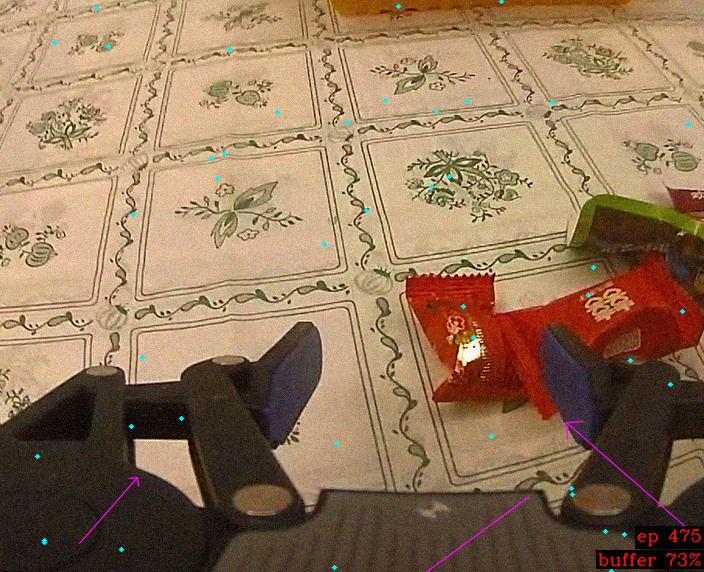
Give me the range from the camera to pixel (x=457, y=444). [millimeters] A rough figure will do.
178 mm
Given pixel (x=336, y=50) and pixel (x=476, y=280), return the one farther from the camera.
Pixel (x=336, y=50)
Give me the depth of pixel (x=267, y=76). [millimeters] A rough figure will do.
300 mm
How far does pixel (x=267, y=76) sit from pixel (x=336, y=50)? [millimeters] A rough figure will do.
45 mm
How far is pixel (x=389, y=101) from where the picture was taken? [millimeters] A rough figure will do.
282 mm
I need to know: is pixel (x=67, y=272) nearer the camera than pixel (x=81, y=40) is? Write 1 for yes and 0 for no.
1
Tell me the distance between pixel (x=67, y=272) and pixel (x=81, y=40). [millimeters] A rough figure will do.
204 mm
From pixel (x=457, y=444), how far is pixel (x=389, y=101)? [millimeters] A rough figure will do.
178 mm
